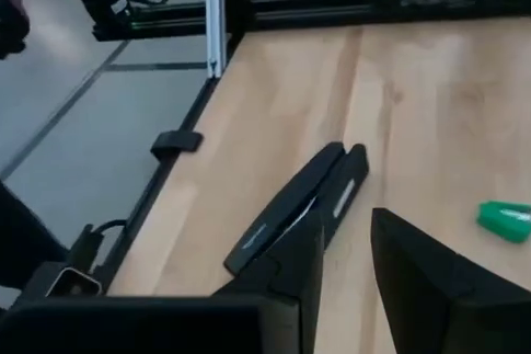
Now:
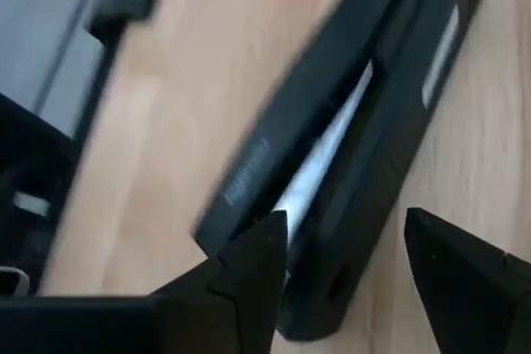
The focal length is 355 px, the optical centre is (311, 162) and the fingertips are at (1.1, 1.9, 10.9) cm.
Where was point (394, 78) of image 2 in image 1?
[321, 204]
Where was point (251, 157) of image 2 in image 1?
[257, 230]
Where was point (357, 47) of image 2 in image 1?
[308, 191]
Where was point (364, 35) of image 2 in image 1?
[311, 186]
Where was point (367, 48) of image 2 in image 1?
[312, 191]
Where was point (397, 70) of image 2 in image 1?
[323, 200]
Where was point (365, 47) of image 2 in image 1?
[311, 191]
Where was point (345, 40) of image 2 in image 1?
[300, 187]
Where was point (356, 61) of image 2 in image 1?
[307, 197]
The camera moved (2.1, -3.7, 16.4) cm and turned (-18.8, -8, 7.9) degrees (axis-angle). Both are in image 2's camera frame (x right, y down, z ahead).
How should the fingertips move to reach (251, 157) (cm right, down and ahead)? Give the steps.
Match in image 1: (257, 230)
Lens distortion: small
Corrected for the turn = (257, 230) rotated by (18.8, 8, -7.9) degrees = (309, 116)
Parallax in x = 309 - 251 = 58 px
Pixels from centre = 309 - 311 = -2 px
Depth = (focal length * move right - pixels from centre * move ahead) / parallax = (355 * 2.1 - (-2) * 16.4) / 58 = (745.5 - (-32.8)) / 58 = 778.3 / 58 = 13.4 cm
Right of the camera = (x - centre x) * depth / focal length = (251 - 311) * 13.4 / 355 = -2.3 cm
Down from the camera = (y - centre y) * depth / focal length = (157 - 162) * 13.4 / 355 = -0.2 cm
From the fingertips = (right, down, depth) - fingertips = (-2.3, -0.2, 13.4) - (1.1, 1.9, 10.9) = (-3.4, -2.1, 2.5) cm
If I closed now, would that point be between the fingertips? no
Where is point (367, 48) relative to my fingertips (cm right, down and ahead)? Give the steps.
Match in image 1: (312, 191)
Lens distortion: small
Corrected for the turn = (312, 191) rotated by (18.8, 8, -7.9) degrees = (359, 68)
Parallax in y = 68 - 48 = 20 px
Pixels from centre = 68 - 162 = -94 px
Depth = (focal length * move down - pixels from centre * move ahead) / parallax = (355 * (-3.7) - (-94) * 16.4) / 20 = (-1313.5 - (-1541.6)) / 20 = 228.1 / 20 = 11.4 cm
Right of the camera = (x - centre x) * depth / focal length = (367 - 311) * 11.4 / 355 = 1.8 cm
Down from the camera = (y - centre y) * depth / focal length = (48 - 162) * 11.4 / 355 = -3.7 cm
From the fingertips = (right, down, depth) - fingertips = (1.8, -3.7, 11.4) - (1.1, 1.9, 10.9) = (0.7, -5.6, 0.5) cm
If I closed now, would that point be between the fingertips? no
